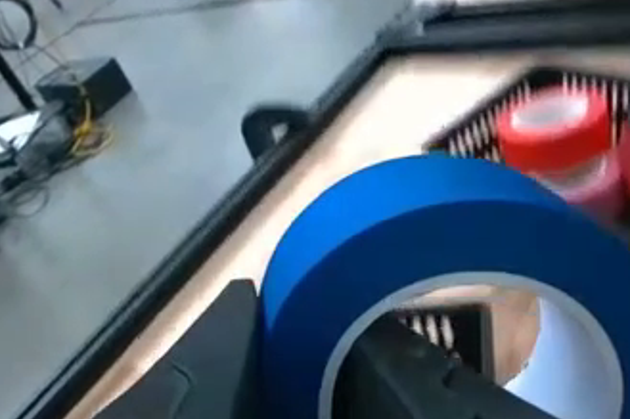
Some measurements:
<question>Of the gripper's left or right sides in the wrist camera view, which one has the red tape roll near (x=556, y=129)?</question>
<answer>right</answer>
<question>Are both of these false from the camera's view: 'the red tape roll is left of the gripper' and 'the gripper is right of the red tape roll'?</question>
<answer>yes</answer>
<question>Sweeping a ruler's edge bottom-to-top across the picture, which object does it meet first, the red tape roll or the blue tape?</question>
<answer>the blue tape</answer>
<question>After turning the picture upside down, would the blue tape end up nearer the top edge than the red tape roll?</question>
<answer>yes</answer>
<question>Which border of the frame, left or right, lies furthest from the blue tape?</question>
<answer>left</answer>
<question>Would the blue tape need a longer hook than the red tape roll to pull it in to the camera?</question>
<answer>no</answer>
